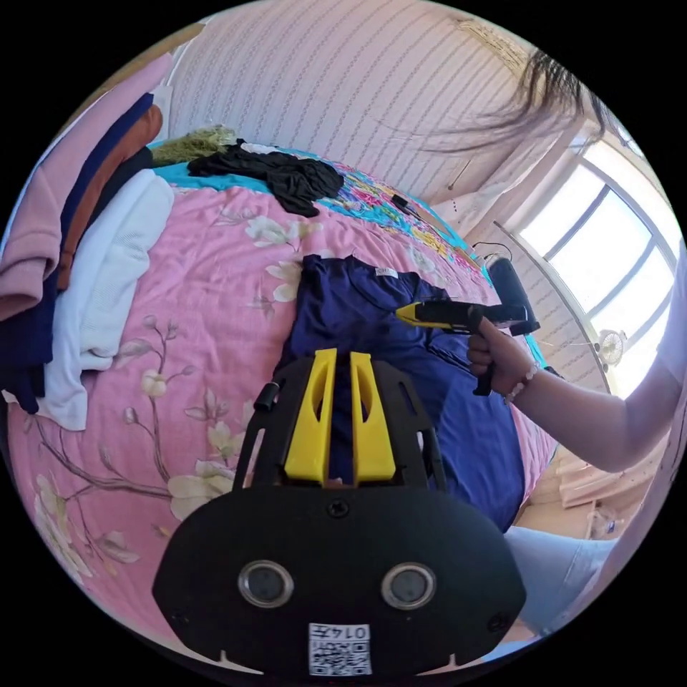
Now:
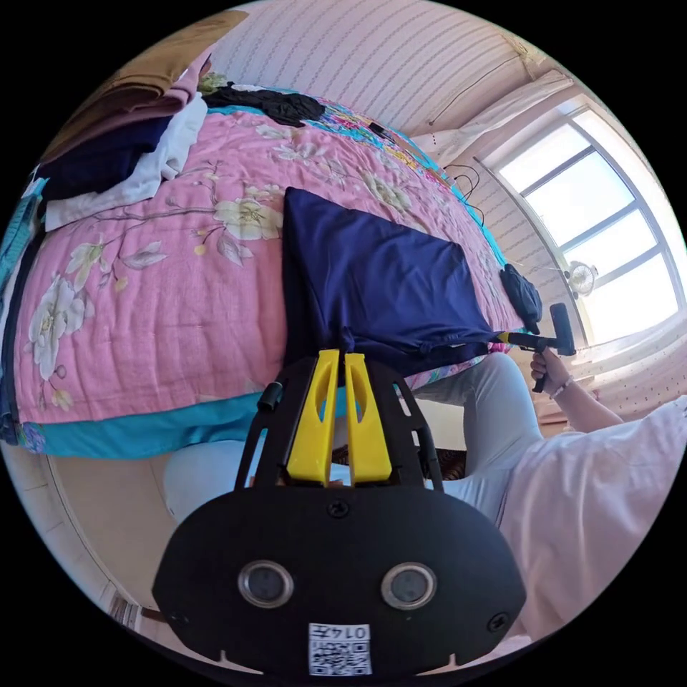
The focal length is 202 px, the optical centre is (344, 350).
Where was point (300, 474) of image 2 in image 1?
on the gripper
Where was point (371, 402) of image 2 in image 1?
moved
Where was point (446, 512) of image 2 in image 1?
on the gripper
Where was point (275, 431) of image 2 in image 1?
on the gripper
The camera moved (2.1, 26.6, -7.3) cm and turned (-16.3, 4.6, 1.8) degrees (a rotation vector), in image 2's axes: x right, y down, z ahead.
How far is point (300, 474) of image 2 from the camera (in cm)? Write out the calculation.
In image 1: it moves with the camera, so can't triangulate
Depth ~ 6.0 cm
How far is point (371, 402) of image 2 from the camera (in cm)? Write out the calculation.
In image 1: it moved, so can't triangulate
Depth ~ 8.7 cm
